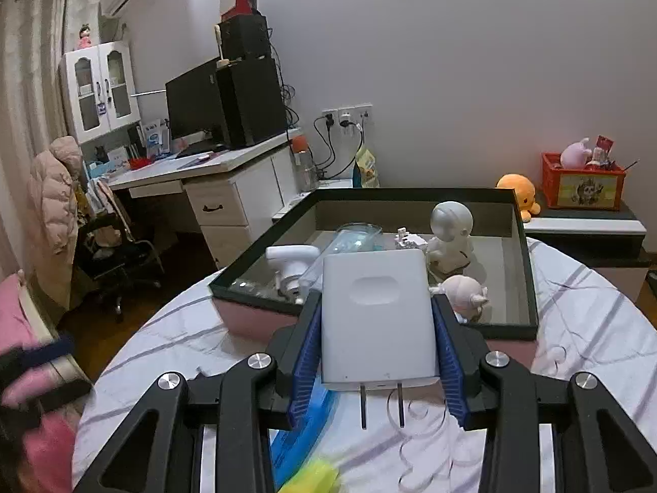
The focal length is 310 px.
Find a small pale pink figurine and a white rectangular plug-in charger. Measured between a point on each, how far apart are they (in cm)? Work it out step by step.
Small pale pink figurine: pixel (576, 154), depth: about 96.3 cm
White rectangular plug-in charger: pixel (377, 307), depth: about 10.1 cm
Difference in the image plane: about 79.9 cm
Depth difference = 96.3 - 10.1 = 86.2 cm
Distance = sqrt(difference in the image plane^2 + depth difference^2) = sqrt(79.9^2 + 86.2^2) = 117.5 cm
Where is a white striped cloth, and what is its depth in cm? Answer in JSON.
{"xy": [413, 479], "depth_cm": 14.0}
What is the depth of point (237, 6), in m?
0.974
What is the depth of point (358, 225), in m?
0.370
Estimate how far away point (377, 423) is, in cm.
18.1
